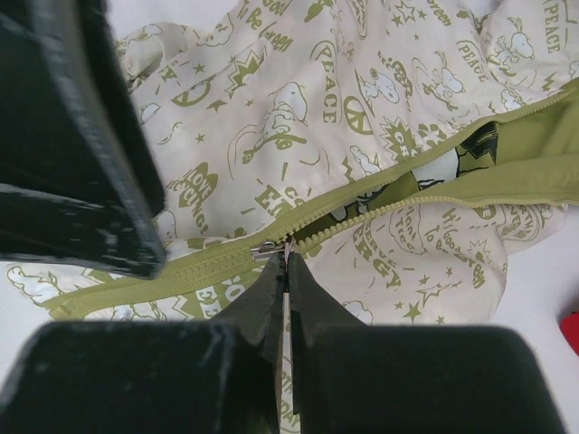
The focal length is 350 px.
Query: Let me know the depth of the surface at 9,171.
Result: 0.094 meters
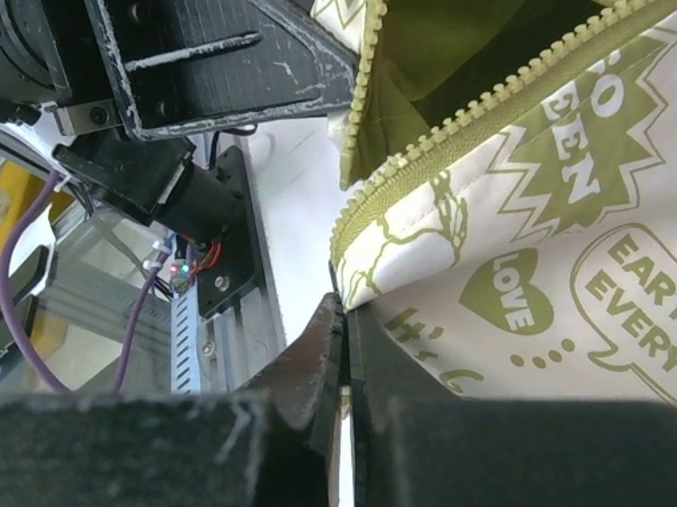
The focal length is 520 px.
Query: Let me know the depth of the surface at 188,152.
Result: 0.440 meters
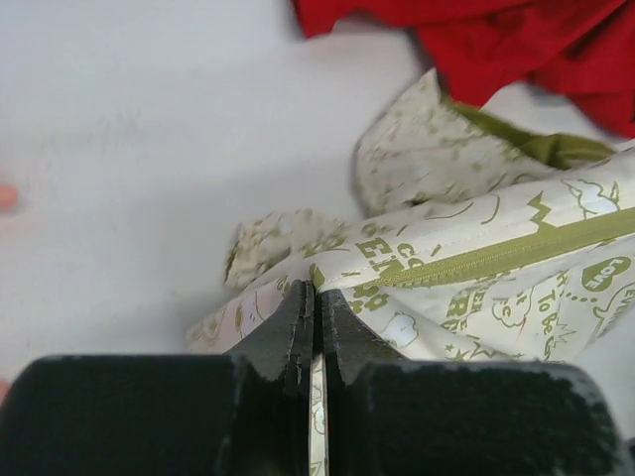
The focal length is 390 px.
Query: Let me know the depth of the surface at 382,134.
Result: 0.446 meters
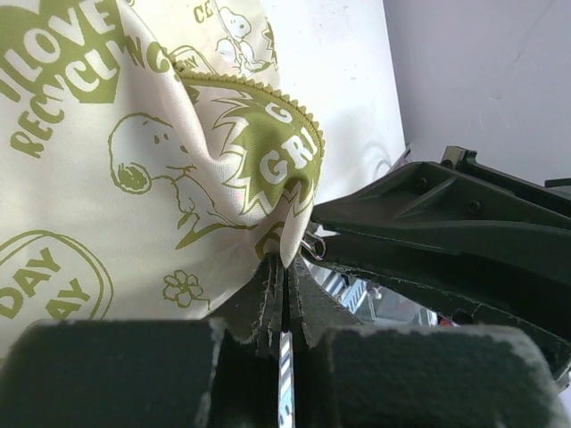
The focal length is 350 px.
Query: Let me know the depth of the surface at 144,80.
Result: 0.131 meters
